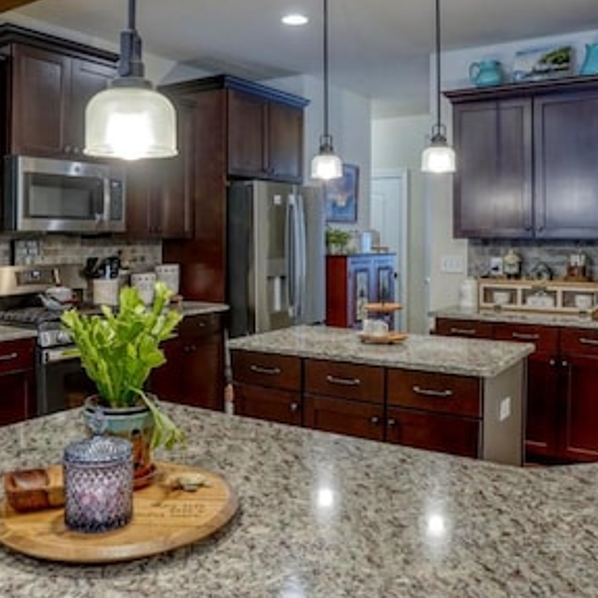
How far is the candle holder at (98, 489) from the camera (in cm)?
109.5
